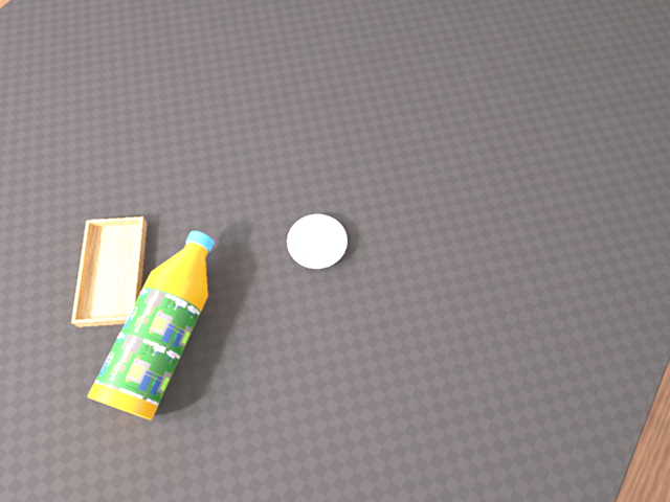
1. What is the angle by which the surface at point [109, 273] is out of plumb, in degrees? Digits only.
90
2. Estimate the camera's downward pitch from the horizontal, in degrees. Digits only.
65
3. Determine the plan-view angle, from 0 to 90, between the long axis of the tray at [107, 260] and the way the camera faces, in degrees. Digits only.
3
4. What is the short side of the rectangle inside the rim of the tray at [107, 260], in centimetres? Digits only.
6.5
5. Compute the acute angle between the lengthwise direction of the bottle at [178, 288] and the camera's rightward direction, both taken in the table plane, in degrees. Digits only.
72
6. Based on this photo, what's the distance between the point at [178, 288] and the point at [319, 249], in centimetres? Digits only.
18.0
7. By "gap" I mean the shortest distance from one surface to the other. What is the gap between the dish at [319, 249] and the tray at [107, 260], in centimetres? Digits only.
18.2
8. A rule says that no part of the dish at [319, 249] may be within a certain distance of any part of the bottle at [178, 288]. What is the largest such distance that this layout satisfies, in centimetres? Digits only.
8.9
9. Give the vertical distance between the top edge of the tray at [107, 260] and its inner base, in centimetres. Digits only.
1.4
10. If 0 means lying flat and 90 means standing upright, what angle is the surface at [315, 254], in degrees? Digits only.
0
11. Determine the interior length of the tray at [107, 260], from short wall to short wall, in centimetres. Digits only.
12.9
